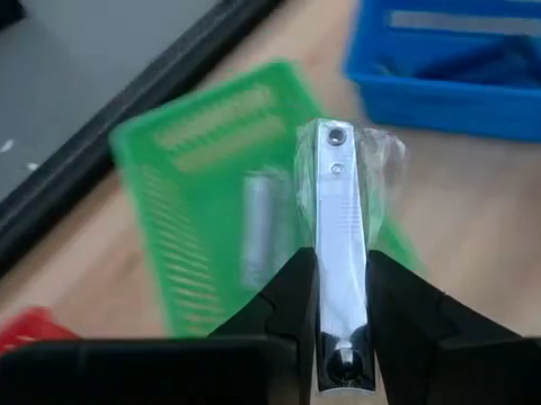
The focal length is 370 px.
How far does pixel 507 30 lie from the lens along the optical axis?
0.250 meters

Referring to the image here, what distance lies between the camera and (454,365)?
48mm

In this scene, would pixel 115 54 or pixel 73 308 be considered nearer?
pixel 73 308

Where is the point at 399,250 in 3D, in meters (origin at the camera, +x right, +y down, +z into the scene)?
(0.058, 0.022, 0.159)

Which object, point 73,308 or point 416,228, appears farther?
point 73,308

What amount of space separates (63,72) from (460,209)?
178.1 cm

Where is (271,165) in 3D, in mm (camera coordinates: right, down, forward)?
(1, -25, 251)

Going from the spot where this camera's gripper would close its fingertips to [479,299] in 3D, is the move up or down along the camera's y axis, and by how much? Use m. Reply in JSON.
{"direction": "down", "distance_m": 0.035}

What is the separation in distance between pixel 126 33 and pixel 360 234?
1.830 m

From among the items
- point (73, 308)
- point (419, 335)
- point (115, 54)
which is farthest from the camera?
point (115, 54)

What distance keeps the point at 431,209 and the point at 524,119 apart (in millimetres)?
76

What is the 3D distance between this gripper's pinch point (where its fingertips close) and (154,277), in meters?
0.101

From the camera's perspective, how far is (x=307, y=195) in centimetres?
11.1

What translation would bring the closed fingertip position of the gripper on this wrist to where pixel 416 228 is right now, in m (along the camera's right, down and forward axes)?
(0.068, -0.004, 0.109)

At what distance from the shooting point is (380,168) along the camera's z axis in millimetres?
118

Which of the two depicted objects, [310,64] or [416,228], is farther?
[310,64]

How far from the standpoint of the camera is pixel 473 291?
19.5 centimetres

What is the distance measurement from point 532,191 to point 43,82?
183.4 cm

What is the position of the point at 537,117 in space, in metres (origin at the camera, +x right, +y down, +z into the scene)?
(0.155, -0.050, 0.196)

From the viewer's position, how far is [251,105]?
232 millimetres

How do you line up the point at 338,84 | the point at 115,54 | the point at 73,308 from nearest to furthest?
the point at 73,308 < the point at 338,84 < the point at 115,54

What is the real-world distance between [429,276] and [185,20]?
1.704m

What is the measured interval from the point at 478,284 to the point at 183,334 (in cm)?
16.0

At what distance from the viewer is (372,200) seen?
11.4cm

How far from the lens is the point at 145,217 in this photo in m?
0.192

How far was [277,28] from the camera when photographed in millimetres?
306

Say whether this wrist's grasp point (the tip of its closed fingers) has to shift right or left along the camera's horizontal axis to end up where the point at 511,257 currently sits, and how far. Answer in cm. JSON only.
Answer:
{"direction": "right", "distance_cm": 11.8}
